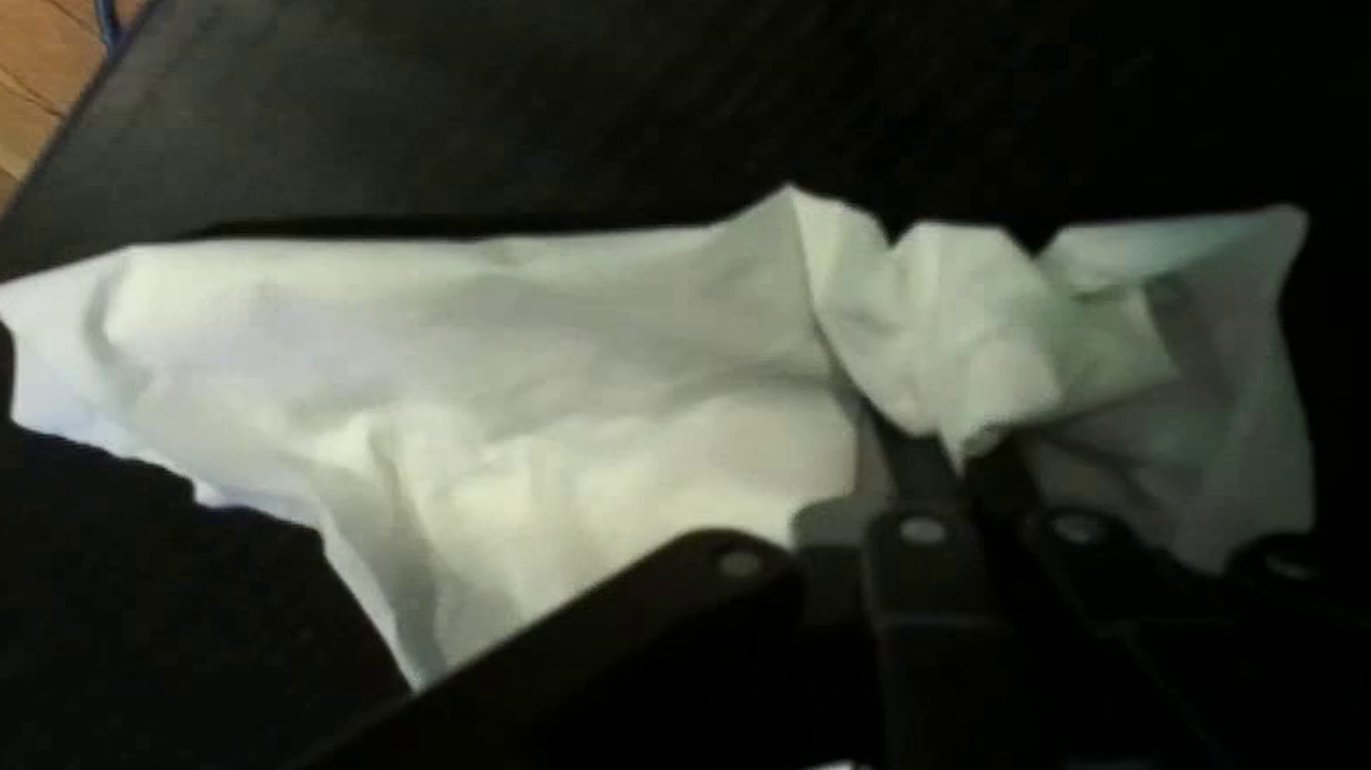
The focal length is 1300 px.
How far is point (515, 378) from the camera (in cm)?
17.2
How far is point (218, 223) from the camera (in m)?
0.17
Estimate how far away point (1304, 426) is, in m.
0.17
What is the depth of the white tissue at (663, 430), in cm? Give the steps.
Physical size: about 14.6 cm
Opposite edges: (181, 474), (1289, 374)
Size in pixels = sqrt((1289 - 181)^2 + (474 - 374)^2) = 1113 px
Distance from the camera = focal length * physical size / size in pixels = 1300 * 14.6 / 1113 = 17.1 cm
